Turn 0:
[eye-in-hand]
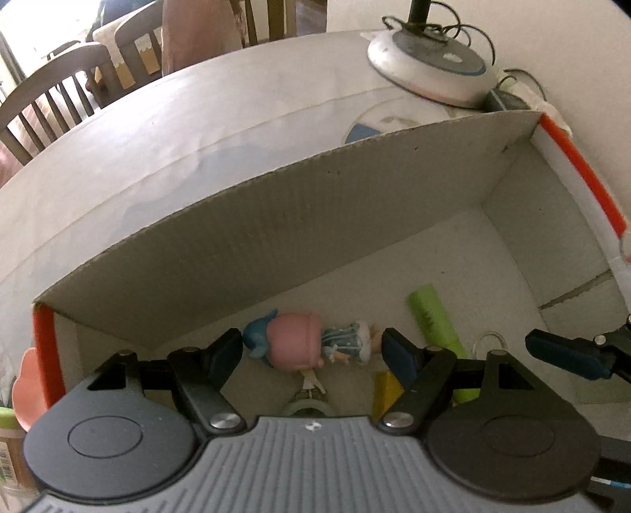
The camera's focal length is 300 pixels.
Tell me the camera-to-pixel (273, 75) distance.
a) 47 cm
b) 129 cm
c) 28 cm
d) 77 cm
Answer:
c) 28 cm
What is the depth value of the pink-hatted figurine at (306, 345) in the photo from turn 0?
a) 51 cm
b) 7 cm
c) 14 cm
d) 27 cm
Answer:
c) 14 cm
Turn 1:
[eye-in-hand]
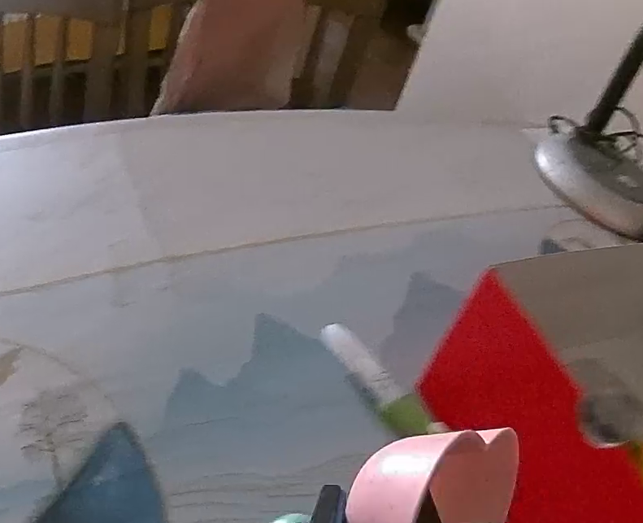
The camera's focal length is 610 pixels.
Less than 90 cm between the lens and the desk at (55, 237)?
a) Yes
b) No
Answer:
a) Yes
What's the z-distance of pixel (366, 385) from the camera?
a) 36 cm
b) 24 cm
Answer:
a) 36 cm
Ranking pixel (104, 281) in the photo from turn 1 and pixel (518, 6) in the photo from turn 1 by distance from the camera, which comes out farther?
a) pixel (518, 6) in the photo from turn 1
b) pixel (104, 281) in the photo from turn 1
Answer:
a) pixel (518, 6) in the photo from turn 1
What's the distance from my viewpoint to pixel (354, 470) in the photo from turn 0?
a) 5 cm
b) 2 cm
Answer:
a) 5 cm
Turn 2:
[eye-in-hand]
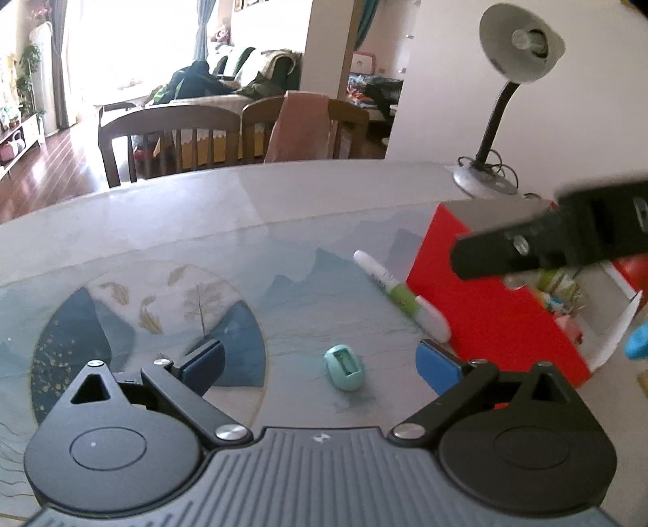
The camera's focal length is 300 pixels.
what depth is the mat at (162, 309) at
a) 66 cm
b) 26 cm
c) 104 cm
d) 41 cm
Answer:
b) 26 cm
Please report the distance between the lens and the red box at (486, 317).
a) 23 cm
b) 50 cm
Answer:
a) 23 cm
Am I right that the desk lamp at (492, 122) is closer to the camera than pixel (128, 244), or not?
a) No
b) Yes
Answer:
a) No
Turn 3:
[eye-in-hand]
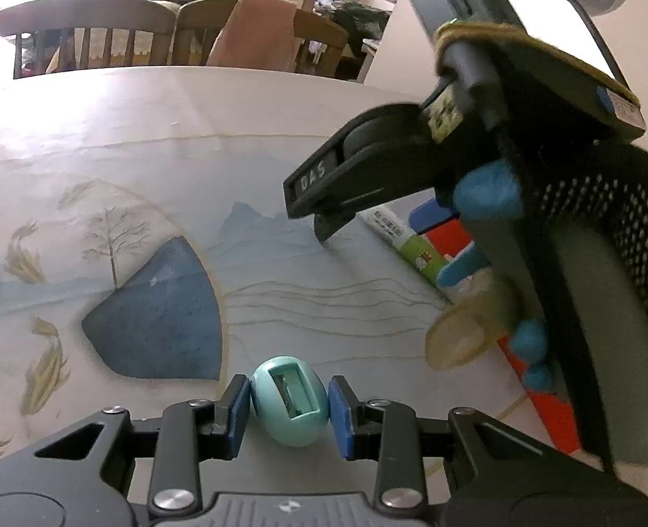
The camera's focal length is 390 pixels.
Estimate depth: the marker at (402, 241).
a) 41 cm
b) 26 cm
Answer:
b) 26 cm
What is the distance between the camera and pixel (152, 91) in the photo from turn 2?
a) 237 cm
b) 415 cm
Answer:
a) 237 cm
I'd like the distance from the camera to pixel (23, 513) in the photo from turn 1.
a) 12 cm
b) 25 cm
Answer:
b) 25 cm
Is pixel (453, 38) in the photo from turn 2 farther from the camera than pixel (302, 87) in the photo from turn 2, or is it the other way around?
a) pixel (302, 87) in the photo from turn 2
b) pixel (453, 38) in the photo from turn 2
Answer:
a) pixel (302, 87) in the photo from turn 2
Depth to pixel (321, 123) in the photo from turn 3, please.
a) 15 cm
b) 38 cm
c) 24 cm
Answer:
b) 38 cm
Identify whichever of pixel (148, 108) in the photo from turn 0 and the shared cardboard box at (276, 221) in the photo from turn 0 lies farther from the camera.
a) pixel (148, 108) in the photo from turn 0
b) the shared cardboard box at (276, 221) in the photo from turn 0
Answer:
a) pixel (148, 108) in the photo from turn 0
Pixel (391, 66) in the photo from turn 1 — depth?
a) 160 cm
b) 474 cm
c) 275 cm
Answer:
c) 275 cm
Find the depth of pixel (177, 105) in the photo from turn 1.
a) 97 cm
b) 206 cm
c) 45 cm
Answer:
a) 97 cm
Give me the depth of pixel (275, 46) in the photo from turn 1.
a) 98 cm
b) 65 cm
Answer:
a) 98 cm
